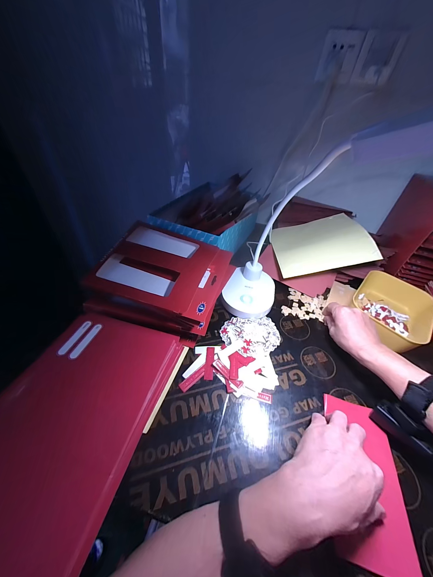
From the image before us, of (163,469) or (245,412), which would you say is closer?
(163,469)

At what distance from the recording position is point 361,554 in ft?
0.743

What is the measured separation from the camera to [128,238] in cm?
44.1

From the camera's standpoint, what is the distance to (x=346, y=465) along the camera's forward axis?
0.714 ft

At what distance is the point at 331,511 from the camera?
0.190 meters

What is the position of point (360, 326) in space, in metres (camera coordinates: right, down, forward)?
(0.253, 0.066, 0.367)

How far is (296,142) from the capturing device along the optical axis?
0.621 m

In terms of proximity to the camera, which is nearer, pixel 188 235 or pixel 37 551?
pixel 37 551

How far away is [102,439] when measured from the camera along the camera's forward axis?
334mm

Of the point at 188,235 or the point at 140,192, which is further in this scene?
the point at 140,192

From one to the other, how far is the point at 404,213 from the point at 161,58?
2.299 meters

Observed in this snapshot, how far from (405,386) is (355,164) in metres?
0.700

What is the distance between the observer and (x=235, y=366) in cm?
36.2

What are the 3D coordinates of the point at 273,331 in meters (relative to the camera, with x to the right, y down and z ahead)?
(0.116, 0.087, 0.426)

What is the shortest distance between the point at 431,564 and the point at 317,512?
0.177 meters

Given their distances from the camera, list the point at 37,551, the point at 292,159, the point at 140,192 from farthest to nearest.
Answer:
the point at 140,192 → the point at 292,159 → the point at 37,551

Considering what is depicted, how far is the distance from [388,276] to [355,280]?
0.225 ft

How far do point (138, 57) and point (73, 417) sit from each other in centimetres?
226.2

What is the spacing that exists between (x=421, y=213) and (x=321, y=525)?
0.746 m

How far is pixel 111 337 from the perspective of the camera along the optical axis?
373 millimetres

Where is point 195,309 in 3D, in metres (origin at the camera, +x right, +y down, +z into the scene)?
(-0.035, 0.036, 0.355)

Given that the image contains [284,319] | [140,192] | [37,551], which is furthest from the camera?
[140,192]

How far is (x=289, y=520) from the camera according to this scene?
0.607 ft
